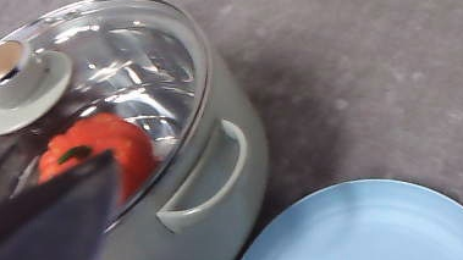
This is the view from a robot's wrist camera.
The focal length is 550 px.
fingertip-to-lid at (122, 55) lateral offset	6.1 in left.
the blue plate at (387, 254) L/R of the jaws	Right.
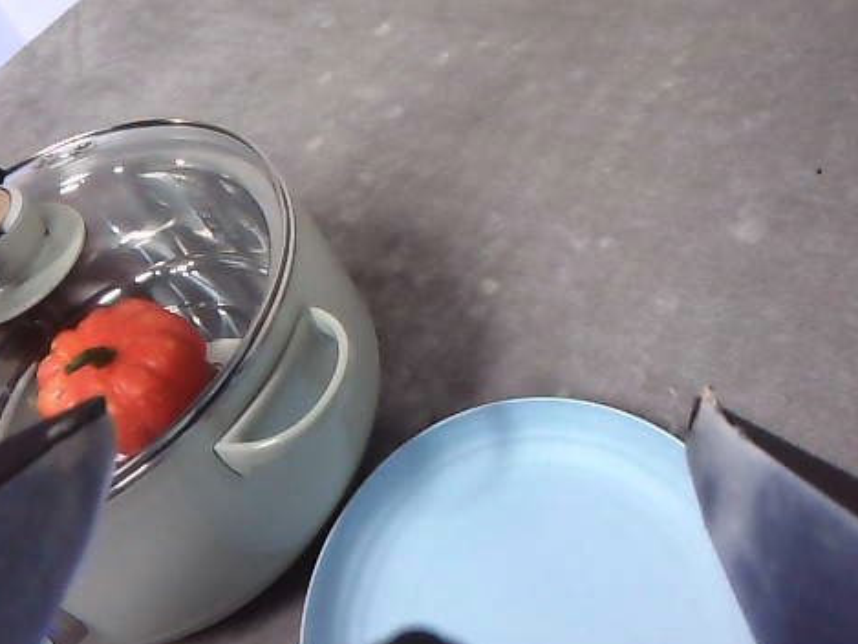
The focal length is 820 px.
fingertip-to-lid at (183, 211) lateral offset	4.9 in left.
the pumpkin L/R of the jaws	Left.
